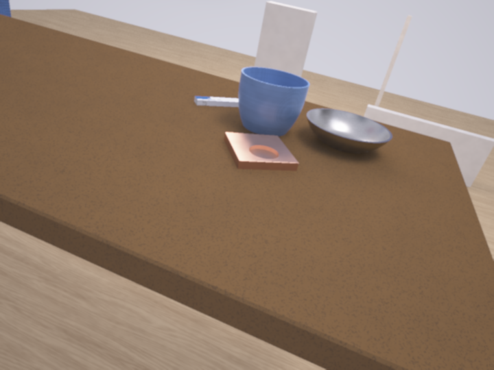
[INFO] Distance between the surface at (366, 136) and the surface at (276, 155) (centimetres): 17.8 cm
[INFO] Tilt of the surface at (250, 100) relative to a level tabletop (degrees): 85°
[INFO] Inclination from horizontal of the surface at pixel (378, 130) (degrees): 60°
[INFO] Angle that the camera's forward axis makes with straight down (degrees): 60°
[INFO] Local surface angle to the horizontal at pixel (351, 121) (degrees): 54°
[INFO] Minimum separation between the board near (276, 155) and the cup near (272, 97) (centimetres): 1.5 cm
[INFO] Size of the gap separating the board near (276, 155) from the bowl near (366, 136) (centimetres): 5.0 cm
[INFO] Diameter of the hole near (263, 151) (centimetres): 3.5 cm
